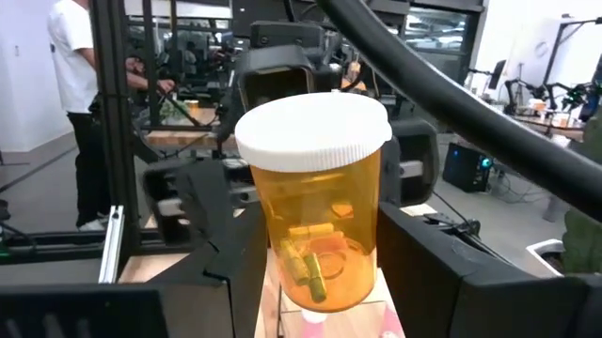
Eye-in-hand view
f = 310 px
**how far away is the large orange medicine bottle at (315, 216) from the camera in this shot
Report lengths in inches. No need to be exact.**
3 inches or so.

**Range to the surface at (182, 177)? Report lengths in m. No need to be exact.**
0.18 meters or so.

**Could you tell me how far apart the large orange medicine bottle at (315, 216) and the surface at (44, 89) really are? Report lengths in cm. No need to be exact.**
Best guess: 456 centimeters.

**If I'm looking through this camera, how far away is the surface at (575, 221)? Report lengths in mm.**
Maybe 394 millimeters.

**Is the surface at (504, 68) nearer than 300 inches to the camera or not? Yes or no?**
yes

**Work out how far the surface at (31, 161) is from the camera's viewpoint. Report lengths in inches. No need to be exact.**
It's roughly 125 inches from the lens.

